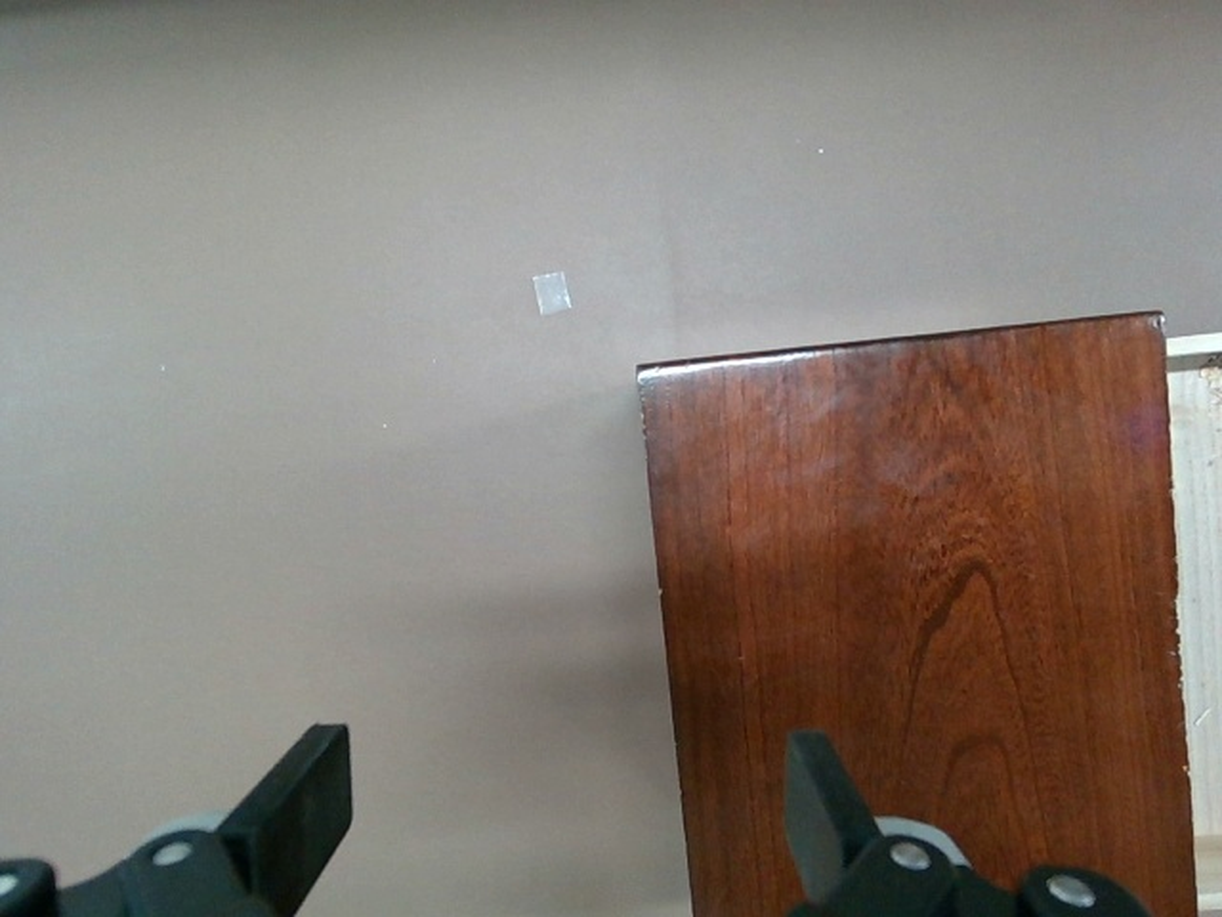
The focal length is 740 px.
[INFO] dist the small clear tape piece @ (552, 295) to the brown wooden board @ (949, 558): 342 millimetres
